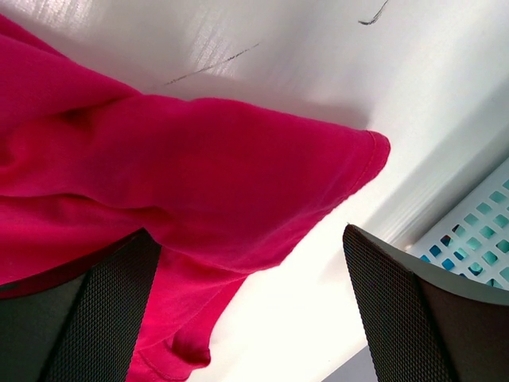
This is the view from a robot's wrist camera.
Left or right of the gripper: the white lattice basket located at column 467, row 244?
Right
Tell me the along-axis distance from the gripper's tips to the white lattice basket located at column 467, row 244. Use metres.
About 0.021 metres
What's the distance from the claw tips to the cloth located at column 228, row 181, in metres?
About 0.031 metres
